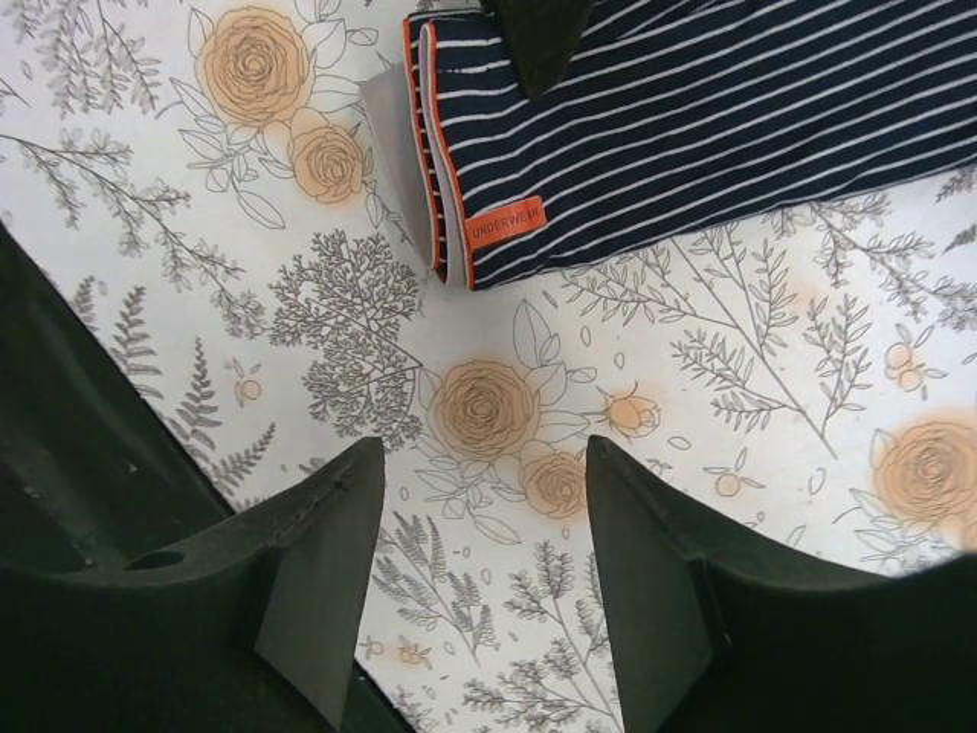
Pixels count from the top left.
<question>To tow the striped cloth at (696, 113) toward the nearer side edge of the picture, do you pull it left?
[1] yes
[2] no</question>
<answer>2</answer>
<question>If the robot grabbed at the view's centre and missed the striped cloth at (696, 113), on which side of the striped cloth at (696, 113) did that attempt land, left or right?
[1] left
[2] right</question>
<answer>1</answer>
